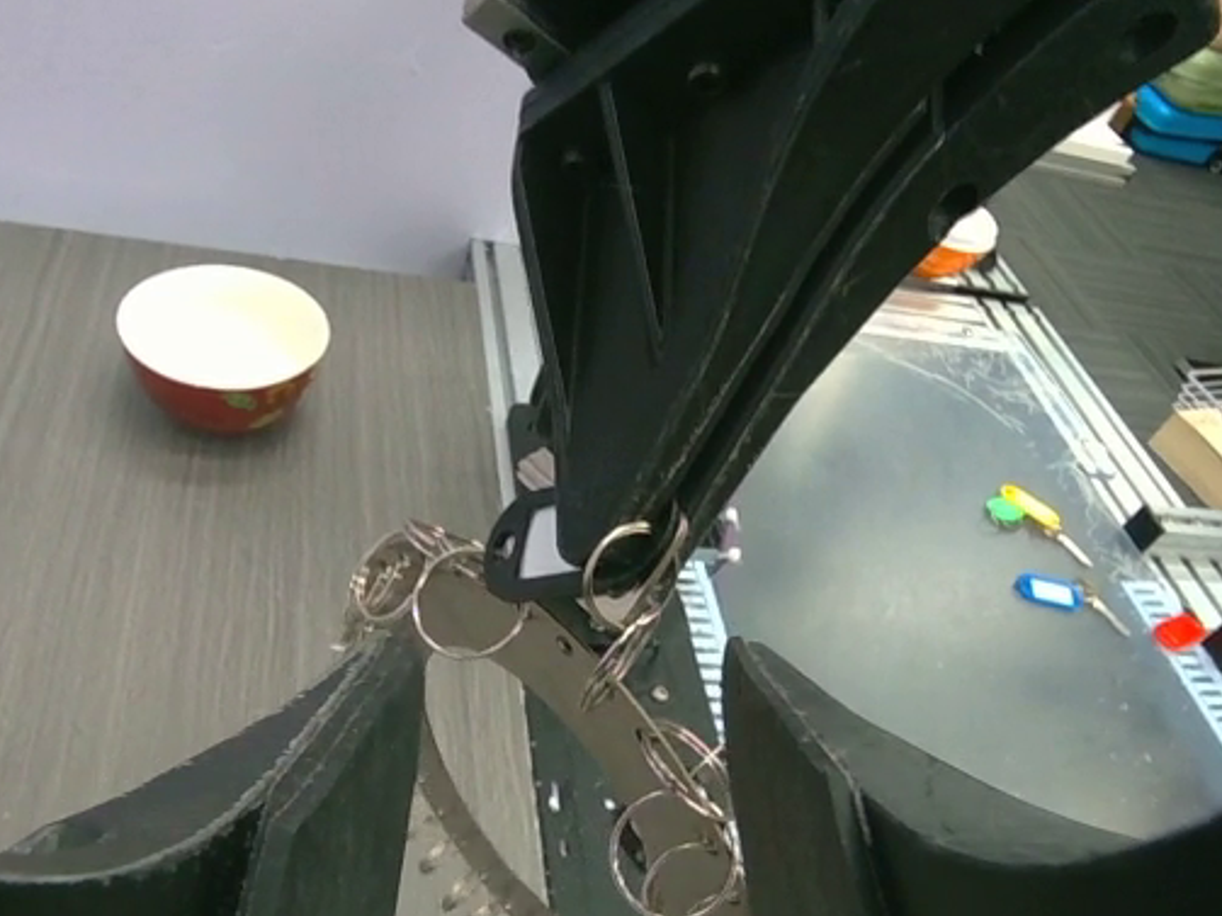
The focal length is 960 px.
<question>Find the true width of the red bowl at (224,341). Report lengths in inches. Answer in JSON.</question>
<answer>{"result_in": 4.6}</answer>
